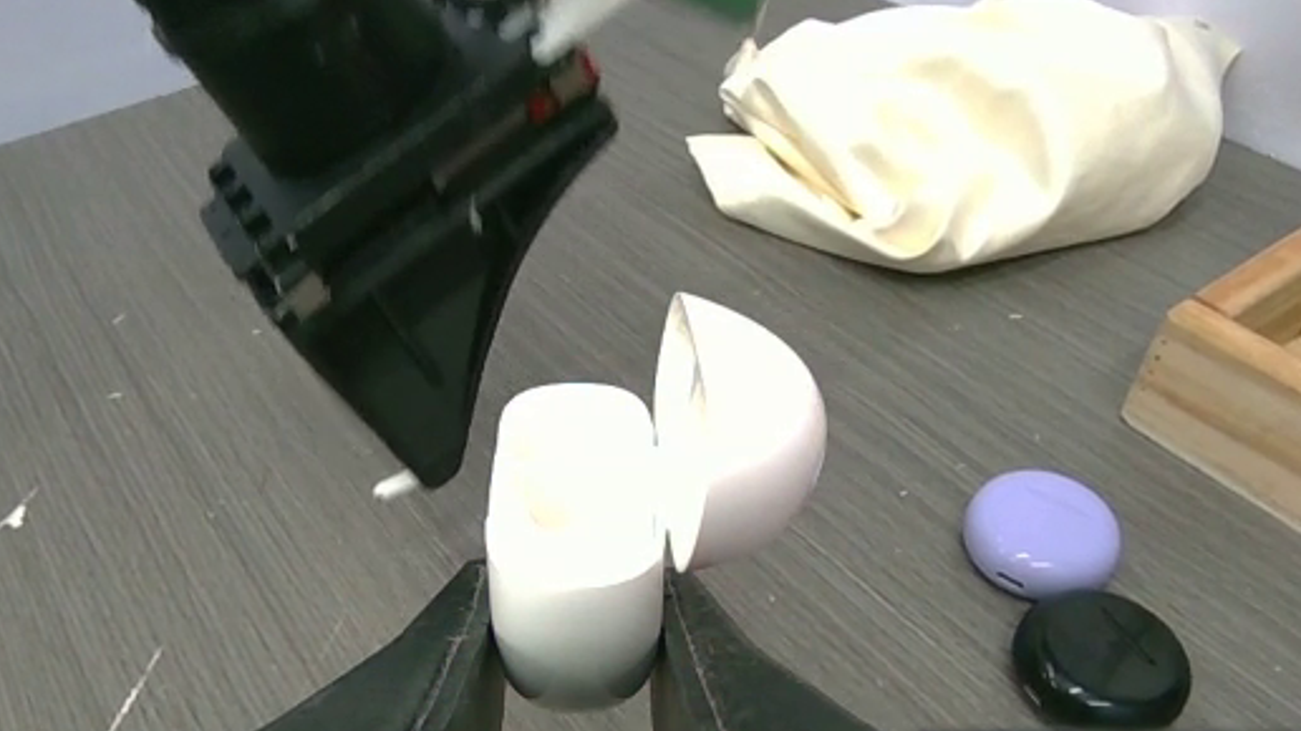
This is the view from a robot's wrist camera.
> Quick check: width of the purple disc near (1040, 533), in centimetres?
4.8 centimetres
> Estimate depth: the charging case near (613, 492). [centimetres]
Approximately 11.5 centimetres.
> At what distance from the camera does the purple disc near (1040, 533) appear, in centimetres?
Depth: 32.0 centimetres.
